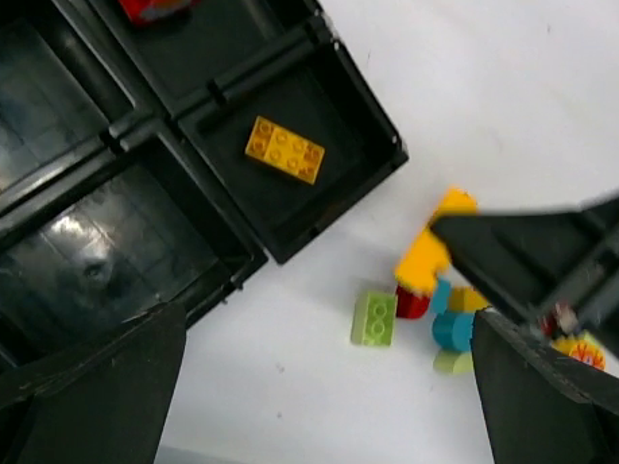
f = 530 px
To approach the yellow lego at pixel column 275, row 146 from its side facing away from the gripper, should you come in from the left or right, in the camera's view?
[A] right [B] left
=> B
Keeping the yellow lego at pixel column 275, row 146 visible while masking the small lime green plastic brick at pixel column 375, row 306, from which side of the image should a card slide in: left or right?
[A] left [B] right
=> B
